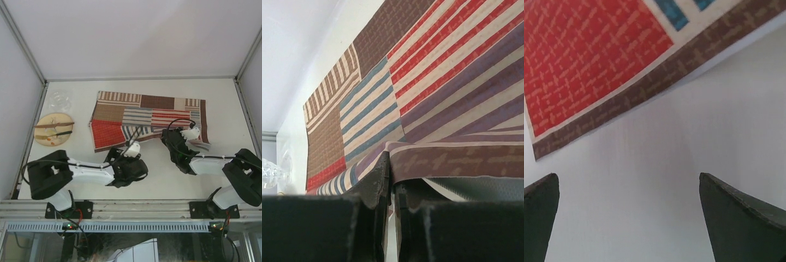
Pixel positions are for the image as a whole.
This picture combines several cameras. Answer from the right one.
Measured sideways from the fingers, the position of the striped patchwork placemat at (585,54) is four centimetres to the left.
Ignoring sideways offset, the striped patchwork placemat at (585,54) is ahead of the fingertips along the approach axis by thirteen centimetres.
